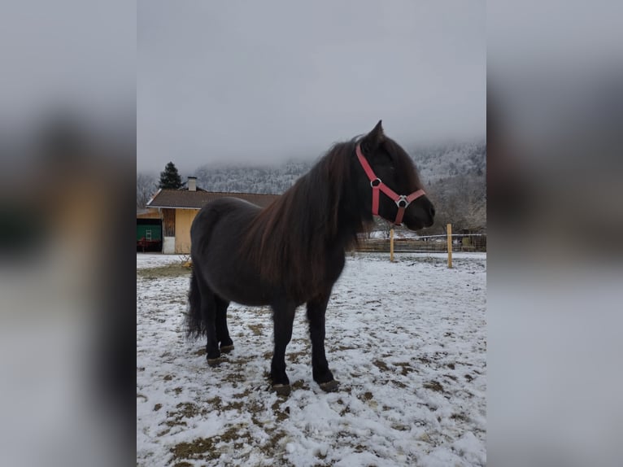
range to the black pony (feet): 4.5
